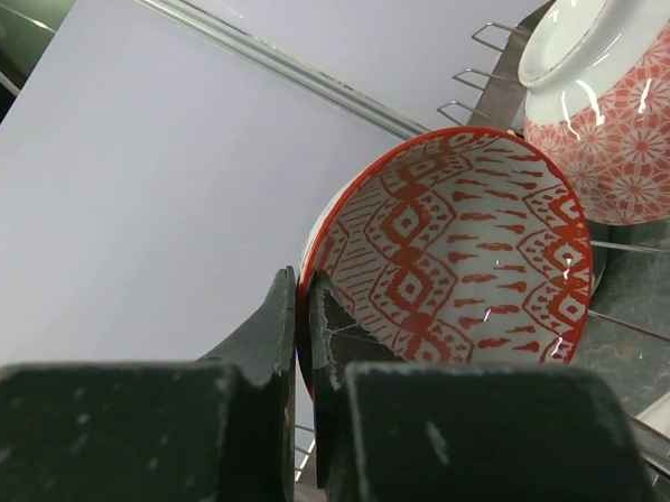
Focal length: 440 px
side offset from the jaws to the coral-patterned bowl seen at [454, 247]	Right by 6.1 cm.
the coral-patterned bowl seen at [454, 247] forward separation from the fingertips along the tool axis	2.9 cm.
